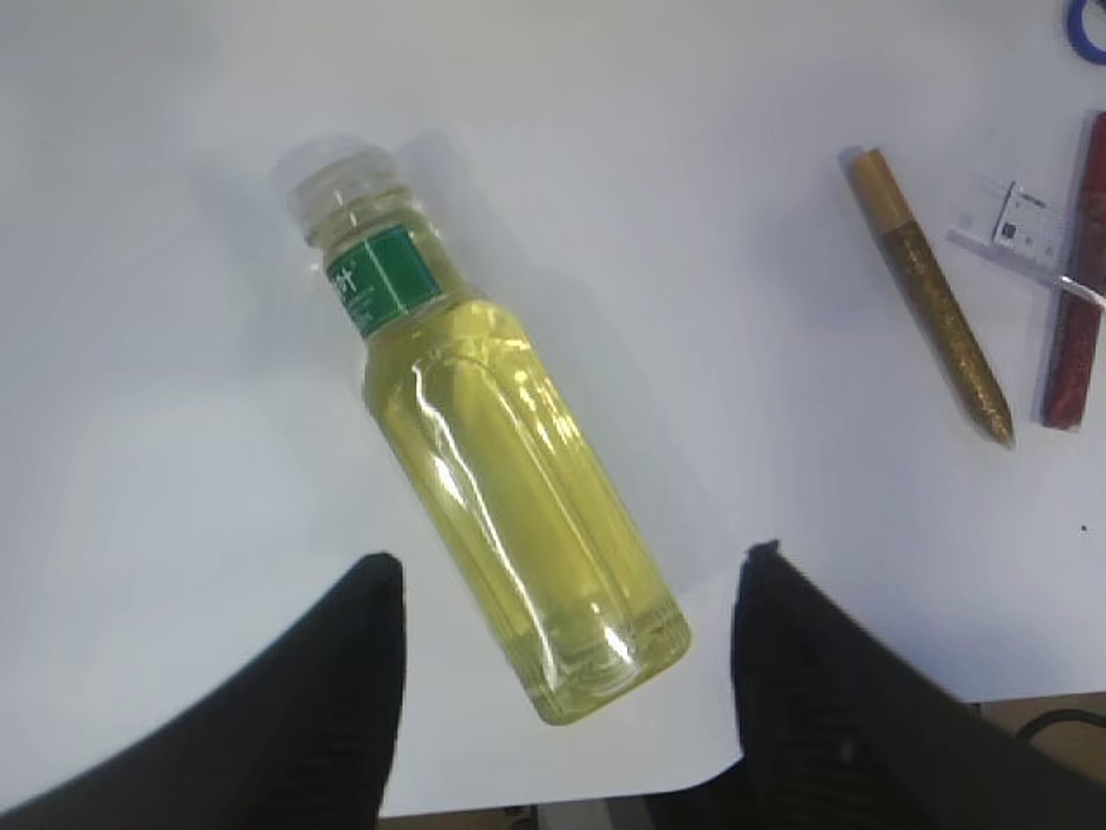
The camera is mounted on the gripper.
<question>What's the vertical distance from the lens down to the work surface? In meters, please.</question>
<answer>0.336 m.</answer>
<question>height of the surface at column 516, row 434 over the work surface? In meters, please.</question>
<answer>0.058 m.</answer>
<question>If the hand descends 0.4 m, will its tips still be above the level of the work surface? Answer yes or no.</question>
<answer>No.</answer>
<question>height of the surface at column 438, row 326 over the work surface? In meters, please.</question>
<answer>0.054 m.</answer>
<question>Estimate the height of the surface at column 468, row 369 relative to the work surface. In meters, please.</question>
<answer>0.057 m.</answer>
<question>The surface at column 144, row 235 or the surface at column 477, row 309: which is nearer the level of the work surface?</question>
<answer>The surface at column 144, row 235.</answer>
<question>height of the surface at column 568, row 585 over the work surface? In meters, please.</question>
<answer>0.062 m.</answer>
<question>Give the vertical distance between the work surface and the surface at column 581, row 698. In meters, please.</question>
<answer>0.060 m.</answer>
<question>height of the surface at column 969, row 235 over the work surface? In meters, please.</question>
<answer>0.000 m.</answer>
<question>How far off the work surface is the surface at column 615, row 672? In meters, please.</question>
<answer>0.063 m.</answer>
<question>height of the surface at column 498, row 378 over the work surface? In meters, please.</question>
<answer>0.056 m.</answer>
